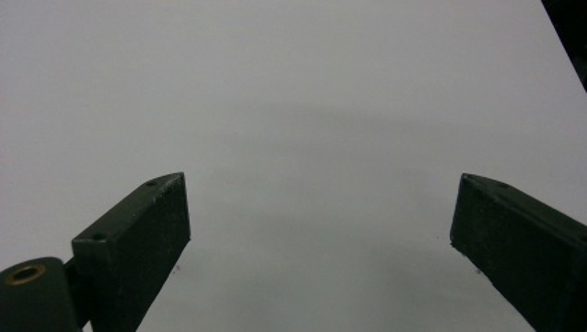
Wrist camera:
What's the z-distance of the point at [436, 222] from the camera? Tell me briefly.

I'd estimate 128 mm.

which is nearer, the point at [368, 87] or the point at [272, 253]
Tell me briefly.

The point at [272, 253] sits closer.

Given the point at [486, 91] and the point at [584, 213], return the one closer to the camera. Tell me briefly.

Pretty sure it's the point at [584, 213].

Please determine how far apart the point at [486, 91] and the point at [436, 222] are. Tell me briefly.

91 mm or so.

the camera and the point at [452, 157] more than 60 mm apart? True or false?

true

